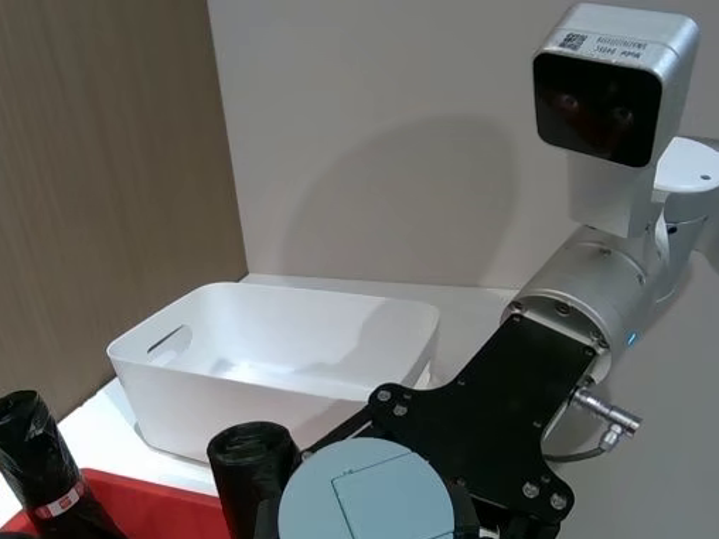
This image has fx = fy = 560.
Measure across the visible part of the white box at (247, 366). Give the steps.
True size ≈ 30.8 cm
Edge pixels: (122, 383), (435, 342)
Size in pixels = sqrt((435 - 122)^2 + (383 - 342)^2) = 316 px
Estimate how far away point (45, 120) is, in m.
0.587
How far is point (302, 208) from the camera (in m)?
0.937
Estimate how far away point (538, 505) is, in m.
0.199
